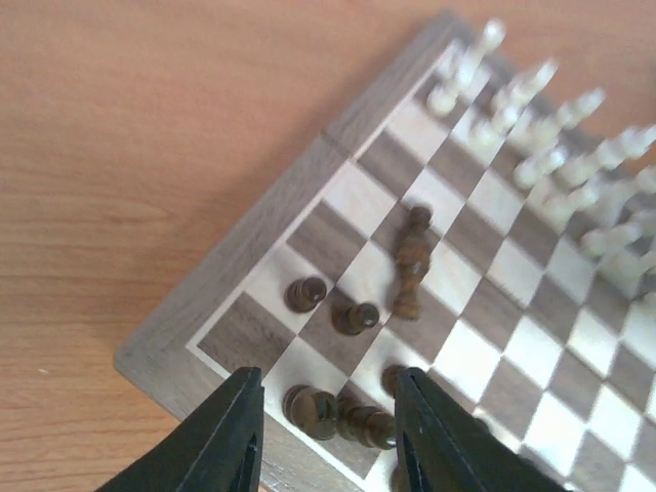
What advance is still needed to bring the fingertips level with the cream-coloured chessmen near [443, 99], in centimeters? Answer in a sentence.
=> Measured along the approach axis, the fingertips are short of the cream-coloured chessmen near [443, 99] by 17.2cm.
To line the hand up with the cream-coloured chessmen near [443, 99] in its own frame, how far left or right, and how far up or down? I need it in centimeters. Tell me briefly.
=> Go 6.4cm right and 5.2cm up.
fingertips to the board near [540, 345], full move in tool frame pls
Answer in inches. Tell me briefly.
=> Move 4.5in right, 2.6in down and 4.0in forward.
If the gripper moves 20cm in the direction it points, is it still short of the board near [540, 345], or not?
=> No
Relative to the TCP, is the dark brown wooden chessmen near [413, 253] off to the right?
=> Yes
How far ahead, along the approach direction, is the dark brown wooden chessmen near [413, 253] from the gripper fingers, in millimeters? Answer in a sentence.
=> For the fingertips to be even with the dark brown wooden chessmen near [413, 253], the arm must advance 100mm.
